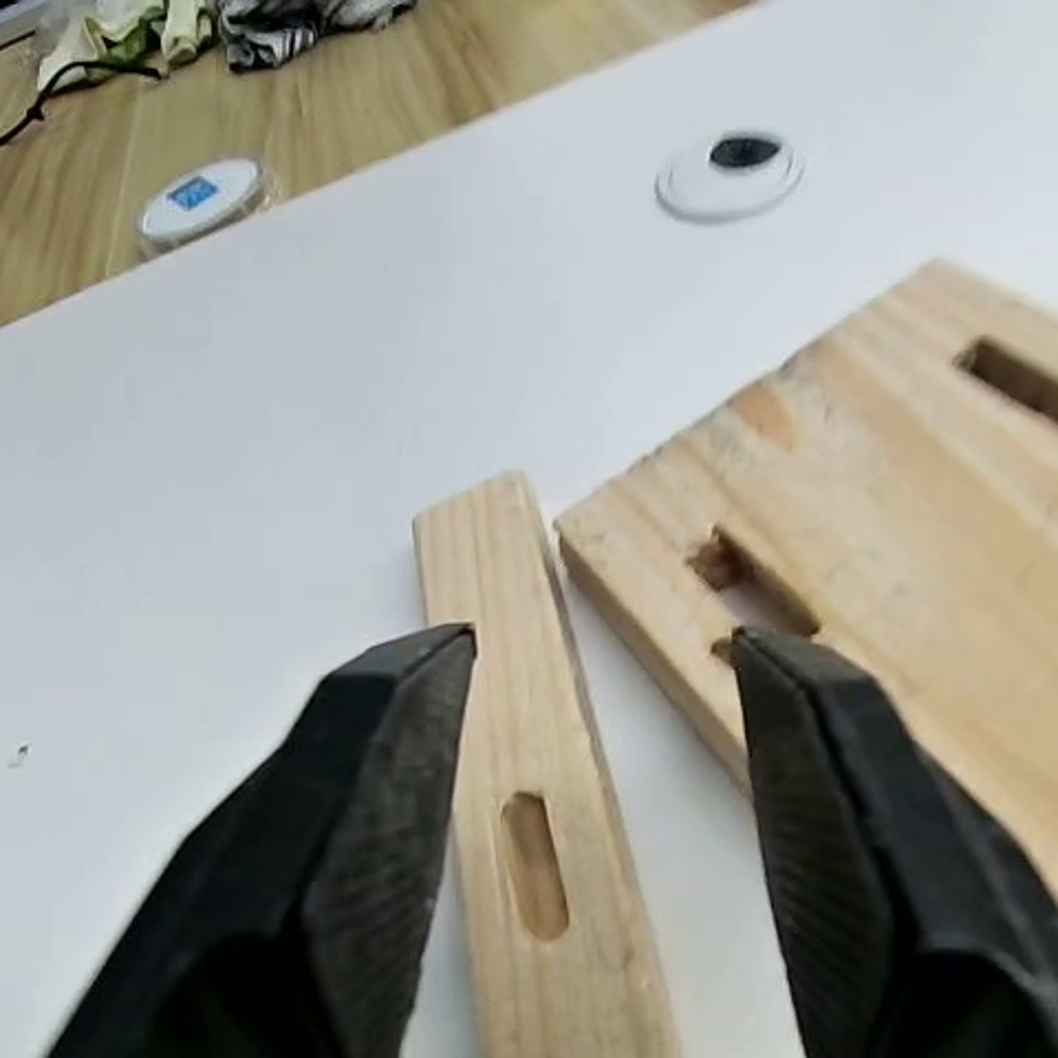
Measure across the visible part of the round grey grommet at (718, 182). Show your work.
Real size ≈ 5.7 cm
Opposite edges: (663, 205), (796, 151)
Size in the image = √((796 - 663)² + (205 - 151)²) = 144 px
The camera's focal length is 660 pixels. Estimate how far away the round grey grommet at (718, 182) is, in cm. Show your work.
Distance = focal length · real size / size in the image = 660 · 5.7 / 144 = 26.1 cm
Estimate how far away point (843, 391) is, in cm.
17.7
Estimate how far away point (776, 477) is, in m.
0.168
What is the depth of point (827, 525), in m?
0.157
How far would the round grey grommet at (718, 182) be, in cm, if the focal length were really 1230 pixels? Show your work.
Distance = focal length · real size / size in the image = 1230 · 5.7 / 144 = 48.7 cm
